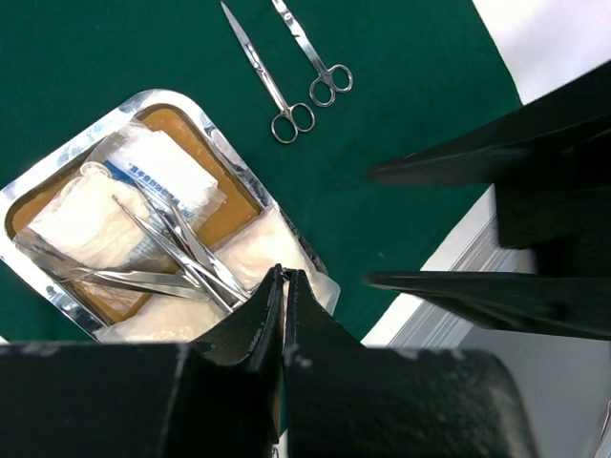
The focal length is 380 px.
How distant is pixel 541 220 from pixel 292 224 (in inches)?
8.74

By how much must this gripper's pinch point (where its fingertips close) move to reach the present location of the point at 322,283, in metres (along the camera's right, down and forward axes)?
(0.023, 0.033, 0.220)

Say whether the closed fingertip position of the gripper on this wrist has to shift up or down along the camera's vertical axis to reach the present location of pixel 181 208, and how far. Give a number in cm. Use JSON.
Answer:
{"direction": "up", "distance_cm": 3.8}

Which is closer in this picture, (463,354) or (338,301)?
(463,354)

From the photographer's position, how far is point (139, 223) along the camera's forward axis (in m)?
0.30

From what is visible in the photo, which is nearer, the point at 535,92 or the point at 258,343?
the point at 258,343

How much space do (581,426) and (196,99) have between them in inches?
30.59

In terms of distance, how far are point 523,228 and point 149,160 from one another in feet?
0.87

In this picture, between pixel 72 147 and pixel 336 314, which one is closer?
pixel 72 147

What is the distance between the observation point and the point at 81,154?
0.28m

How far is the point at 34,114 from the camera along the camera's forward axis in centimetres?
27.9

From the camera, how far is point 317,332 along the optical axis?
0.08 metres

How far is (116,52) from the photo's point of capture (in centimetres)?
30.1

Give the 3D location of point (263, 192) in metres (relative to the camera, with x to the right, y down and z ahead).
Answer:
(-0.037, -0.038, 0.347)

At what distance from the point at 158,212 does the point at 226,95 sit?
123 millimetres

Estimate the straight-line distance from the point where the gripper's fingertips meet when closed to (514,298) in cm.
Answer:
9.2

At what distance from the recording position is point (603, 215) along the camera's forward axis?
6.05 inches

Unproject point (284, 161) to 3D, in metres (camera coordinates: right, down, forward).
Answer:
(-0.018, -0.070, 0.368)

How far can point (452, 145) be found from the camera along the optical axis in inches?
6.80

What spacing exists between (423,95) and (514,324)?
0.33 m

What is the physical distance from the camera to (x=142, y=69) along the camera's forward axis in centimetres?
31.0

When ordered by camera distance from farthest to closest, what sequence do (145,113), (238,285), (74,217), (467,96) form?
(467,96)
(238,285)
(145,113)
(74,217)

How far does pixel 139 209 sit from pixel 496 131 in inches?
10.09

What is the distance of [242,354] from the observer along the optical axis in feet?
0.23

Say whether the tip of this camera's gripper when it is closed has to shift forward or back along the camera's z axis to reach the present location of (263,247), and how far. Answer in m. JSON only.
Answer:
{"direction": "forward", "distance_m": 0.191}

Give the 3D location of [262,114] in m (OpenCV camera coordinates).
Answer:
(-0.039, -0.113, 0.356)

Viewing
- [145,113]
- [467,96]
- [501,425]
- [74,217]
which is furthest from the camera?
[467,96]
